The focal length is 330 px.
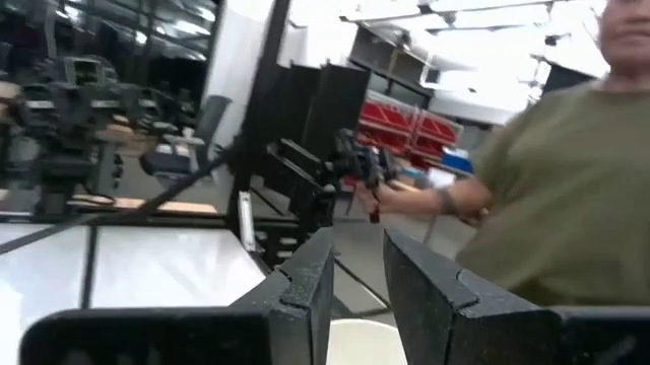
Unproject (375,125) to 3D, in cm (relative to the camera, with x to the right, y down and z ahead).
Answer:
(64.8, -84.4, 452.9)

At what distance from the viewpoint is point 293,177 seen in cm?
107.3

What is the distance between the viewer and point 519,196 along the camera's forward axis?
2.335ft

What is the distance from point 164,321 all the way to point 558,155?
78.6 centimetres

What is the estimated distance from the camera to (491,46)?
449.5 centimetres

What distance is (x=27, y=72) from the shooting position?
1.569 ft

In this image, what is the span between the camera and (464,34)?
468.2 centimetres

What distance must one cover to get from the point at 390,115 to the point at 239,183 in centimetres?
403.9

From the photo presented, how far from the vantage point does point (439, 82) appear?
5033mm

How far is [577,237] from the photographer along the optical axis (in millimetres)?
602

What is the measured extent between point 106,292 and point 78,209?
304mm

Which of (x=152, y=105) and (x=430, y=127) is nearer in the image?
(x=152, y=105)

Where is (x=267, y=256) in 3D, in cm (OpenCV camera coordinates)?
(-17.8, 20.5, 96.6)

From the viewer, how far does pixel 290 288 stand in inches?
2.59

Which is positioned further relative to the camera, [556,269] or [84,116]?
[556,269]

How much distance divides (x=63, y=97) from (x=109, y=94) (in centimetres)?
6.1

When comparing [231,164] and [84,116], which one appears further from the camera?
[231,164]

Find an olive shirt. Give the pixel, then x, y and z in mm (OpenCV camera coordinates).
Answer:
(569,203), at (461, 32, 622)
